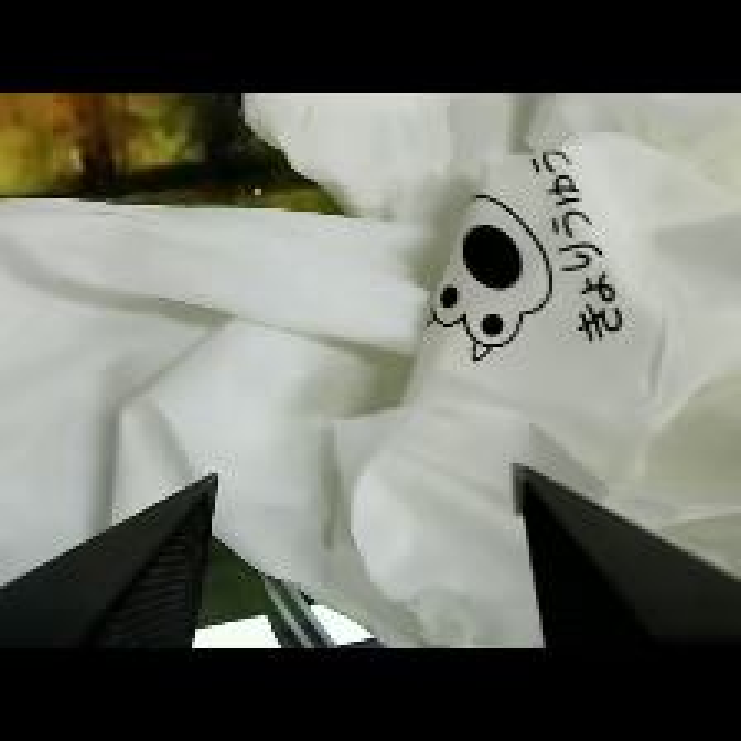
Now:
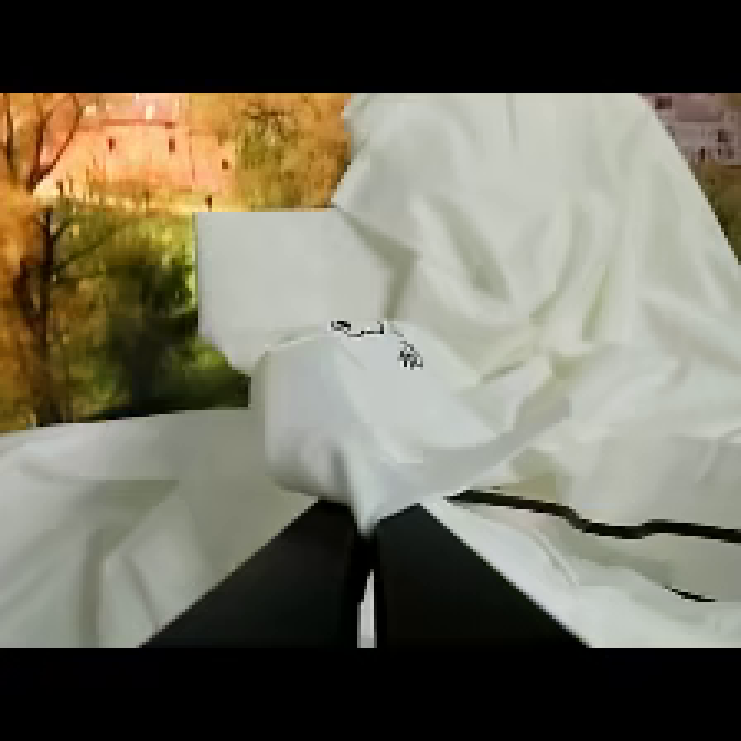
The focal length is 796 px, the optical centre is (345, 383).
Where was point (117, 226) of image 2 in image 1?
out of view
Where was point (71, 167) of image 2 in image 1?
out of view
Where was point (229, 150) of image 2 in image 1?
out of view
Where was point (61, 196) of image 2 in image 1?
out of view
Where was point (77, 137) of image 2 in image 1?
out of view
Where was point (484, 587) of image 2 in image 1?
on the gripper
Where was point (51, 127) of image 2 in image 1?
out of view
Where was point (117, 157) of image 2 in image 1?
out of view
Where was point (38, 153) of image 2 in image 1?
out of view
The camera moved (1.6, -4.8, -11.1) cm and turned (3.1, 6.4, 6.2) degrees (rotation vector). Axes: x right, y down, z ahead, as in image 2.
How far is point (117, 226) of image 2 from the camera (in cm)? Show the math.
In image 1: out of view, so can't triangulate
Depth by eye ≈ 37.4 cm
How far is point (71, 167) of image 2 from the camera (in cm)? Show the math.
In image 1: out of view, so can't triangulate
Depth by eye ≈ 36.3 cm
